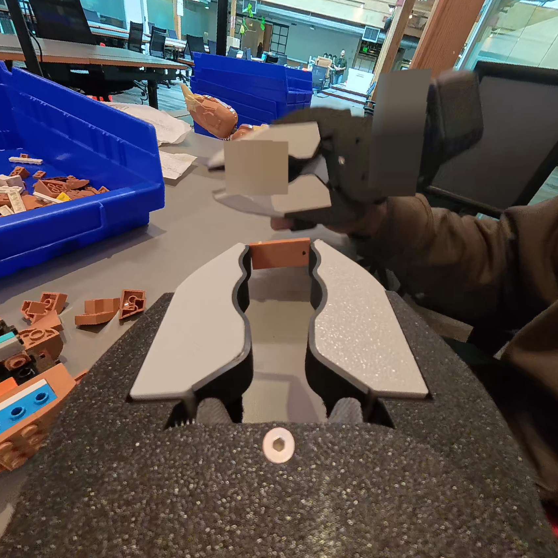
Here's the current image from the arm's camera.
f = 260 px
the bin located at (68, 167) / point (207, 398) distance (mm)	398
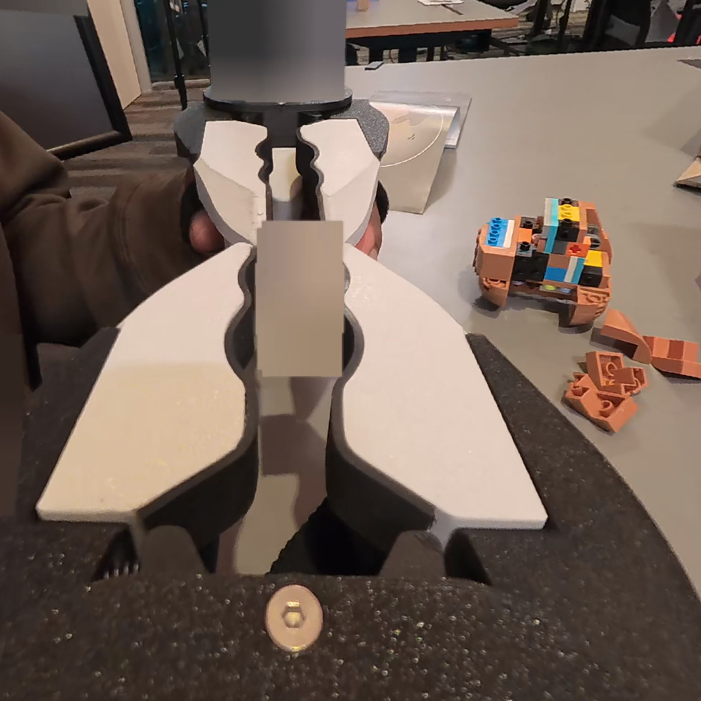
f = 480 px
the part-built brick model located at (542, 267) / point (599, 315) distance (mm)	49
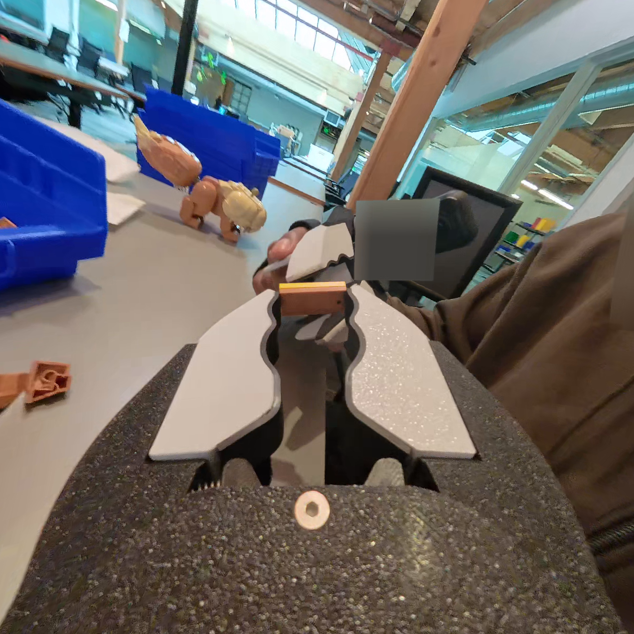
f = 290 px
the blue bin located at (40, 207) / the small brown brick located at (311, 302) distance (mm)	260
